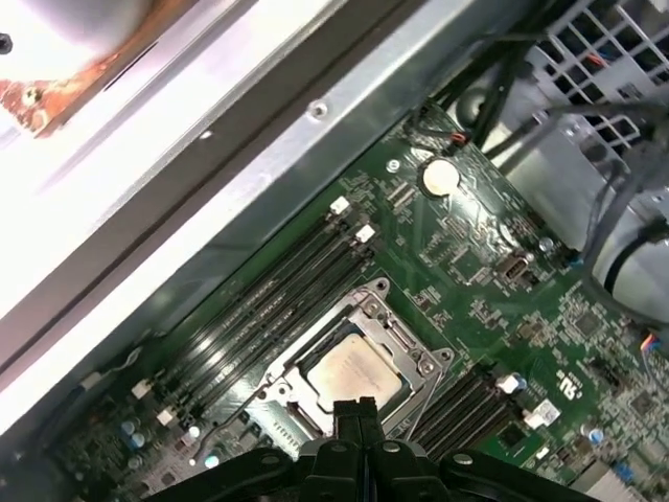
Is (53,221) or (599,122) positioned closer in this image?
(599,122)

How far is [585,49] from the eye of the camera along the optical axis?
21.2cm

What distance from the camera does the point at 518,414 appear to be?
232 millimetres

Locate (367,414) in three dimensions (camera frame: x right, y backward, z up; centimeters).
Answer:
(1.2, -14.4, -5.6)

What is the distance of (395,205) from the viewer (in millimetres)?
241

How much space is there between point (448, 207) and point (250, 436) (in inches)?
6.84

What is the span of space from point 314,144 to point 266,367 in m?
0.18

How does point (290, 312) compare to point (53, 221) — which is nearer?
point (290, 312)

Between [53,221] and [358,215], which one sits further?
[53,221]

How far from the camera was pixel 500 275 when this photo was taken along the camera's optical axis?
24.2cm

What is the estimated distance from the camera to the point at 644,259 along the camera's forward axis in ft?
0.84

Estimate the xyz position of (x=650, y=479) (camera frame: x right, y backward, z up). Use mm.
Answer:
(189, -244, -133)

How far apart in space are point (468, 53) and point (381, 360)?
0.18 metres

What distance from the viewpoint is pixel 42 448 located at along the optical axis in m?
0.20

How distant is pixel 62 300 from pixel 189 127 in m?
0.20

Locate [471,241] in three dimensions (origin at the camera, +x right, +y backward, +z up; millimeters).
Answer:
(81, -241, 8)

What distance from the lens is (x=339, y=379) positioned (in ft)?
0.76

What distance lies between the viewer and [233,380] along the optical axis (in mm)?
239

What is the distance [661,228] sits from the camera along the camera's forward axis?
248 mm

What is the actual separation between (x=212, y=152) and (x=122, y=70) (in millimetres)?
223
